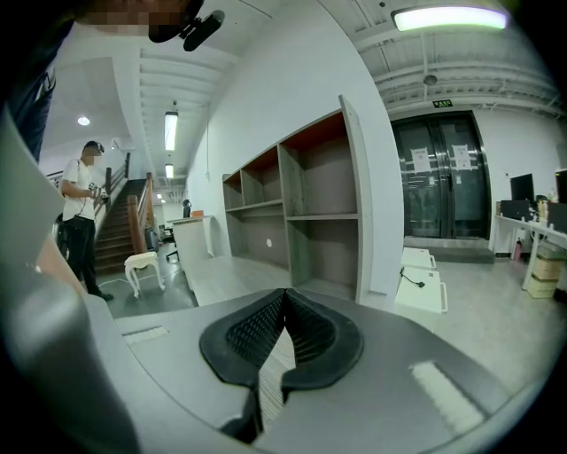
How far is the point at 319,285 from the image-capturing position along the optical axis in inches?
19.02

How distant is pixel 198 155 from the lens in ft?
6.785

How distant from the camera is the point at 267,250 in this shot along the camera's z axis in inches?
31.37

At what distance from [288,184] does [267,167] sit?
10.89 inches

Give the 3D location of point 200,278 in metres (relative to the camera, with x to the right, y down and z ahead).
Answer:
(-0.432, 0.278, 0.576)

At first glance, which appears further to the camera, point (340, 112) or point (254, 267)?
point (254, 267)

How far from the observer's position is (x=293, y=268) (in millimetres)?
485

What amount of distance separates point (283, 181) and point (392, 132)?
1.231ft

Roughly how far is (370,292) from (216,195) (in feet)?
5.215

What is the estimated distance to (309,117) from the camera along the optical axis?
454 millimetres

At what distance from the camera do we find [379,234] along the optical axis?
14.06 inches

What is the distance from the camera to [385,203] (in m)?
0.333

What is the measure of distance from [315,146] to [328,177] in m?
0.132

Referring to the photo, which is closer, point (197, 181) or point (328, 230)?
point (328, 230)

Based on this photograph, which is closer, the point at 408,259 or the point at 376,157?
the point at 376,157

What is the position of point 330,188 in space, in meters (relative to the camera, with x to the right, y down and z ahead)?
(0.153, -0.124, 0.453)

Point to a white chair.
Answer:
(141, 259)

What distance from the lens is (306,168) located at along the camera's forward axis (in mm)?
507
